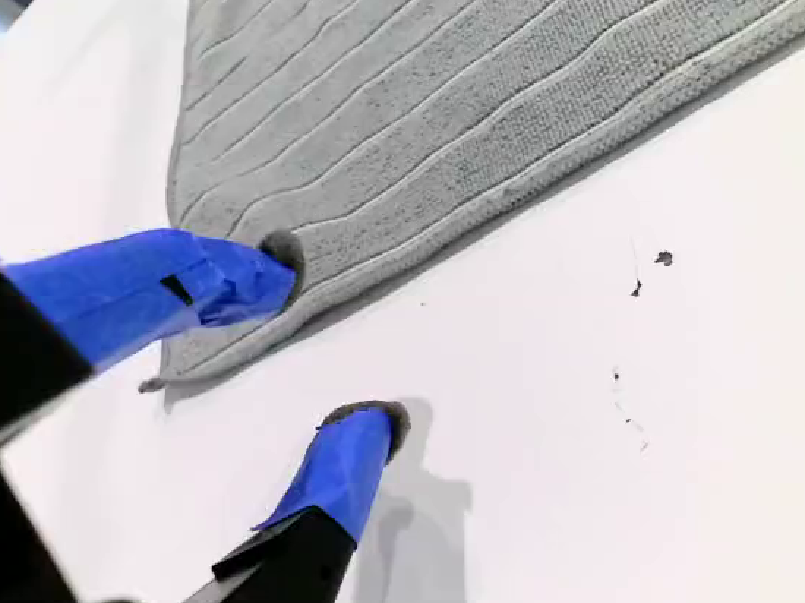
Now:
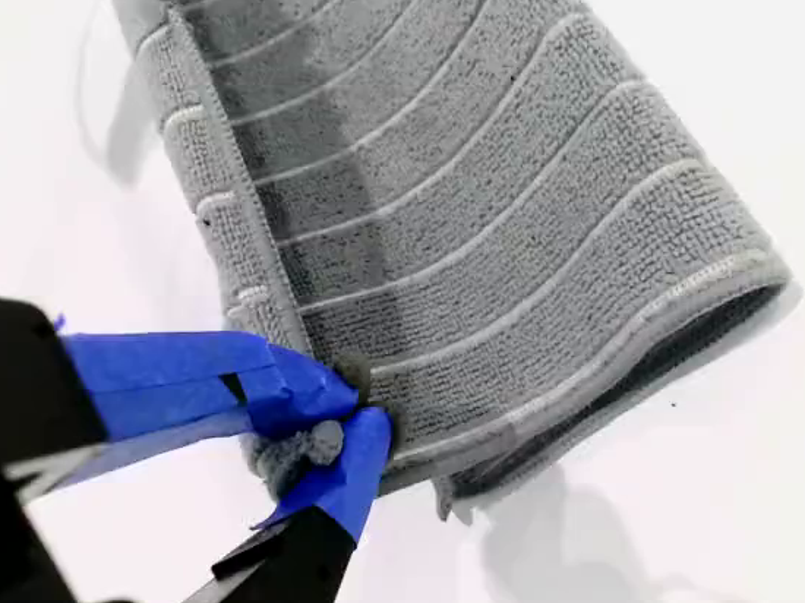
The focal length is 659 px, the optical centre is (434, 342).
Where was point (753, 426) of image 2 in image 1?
[454, 334]
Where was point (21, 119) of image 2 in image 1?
[71, 21]
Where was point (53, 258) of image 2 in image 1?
[34, 132]
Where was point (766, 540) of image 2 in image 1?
[424, 438]
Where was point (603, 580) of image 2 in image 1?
[290, 461]
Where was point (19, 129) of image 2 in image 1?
[66, 29]
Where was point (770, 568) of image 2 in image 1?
[417, 465]
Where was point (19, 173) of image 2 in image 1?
[48, 63]
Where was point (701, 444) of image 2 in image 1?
[412, 345]
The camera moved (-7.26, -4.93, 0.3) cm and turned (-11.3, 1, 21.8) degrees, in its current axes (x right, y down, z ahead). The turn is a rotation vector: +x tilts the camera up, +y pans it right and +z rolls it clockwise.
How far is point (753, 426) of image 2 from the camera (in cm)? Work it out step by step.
Same point in image 1: (454, 334)
Lens distortion: small
Without the rotation = (454, 334) rotated by (11.3, -1, -21.8) degrees = (414, 200)
Disparity in x = 414 − 753 = -339 px
Pixels from centre = 414 − 434 = -20 px
Depth = (focal length × move right − pixels from centre × move ahead) / disparity = (659 × (-7.26) − (-20) × 0.3) / (-339) = (-4784.34 − (-6)) / (-339) = -4778.34 / (-339) = 14.1 cm
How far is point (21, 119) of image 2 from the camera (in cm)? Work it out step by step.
Same point in image 1: (71, 21)
Lens distortion: small
Without the rotation = (71, 21) rotated by (11.3, -1, -21.8) degrees = (-113, 28)
Disparity in x = -113 − 21 = -134 px
Pixels from centre = -113 − 434 = -547 px
Depth = (focal length × move right − pixels from centre × move ahead) / disparity = (659 × (-7.26) − (-547) × 0.3) / (-134) = (-4784.34 − (-164.1)) / (-134) = -4620.24 / (-134) = 34.5 cm
